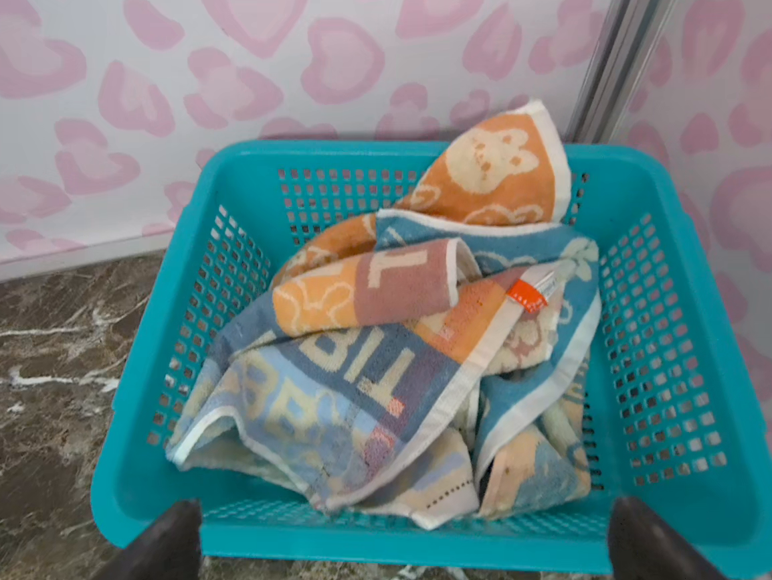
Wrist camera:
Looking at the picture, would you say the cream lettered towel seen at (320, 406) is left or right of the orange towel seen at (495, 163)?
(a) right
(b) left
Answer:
(b)
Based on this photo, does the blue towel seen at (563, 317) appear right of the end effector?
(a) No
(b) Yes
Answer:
(b)
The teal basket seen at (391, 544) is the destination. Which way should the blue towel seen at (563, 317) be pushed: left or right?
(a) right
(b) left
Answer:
(b)
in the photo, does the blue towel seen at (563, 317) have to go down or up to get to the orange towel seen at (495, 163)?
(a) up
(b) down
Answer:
(a)
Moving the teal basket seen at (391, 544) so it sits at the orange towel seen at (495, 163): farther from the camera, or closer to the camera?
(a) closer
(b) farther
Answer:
(b)
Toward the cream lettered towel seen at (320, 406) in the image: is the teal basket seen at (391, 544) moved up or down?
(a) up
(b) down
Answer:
(a)
